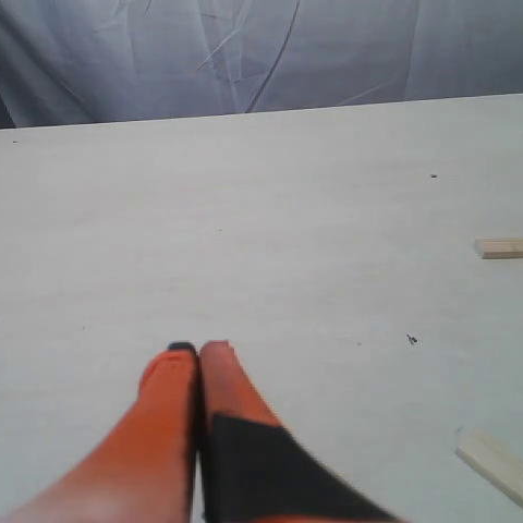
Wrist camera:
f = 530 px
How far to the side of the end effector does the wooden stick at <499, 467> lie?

Right 15.3 centimetres.

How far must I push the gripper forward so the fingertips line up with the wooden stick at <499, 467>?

11.5 centimetres.

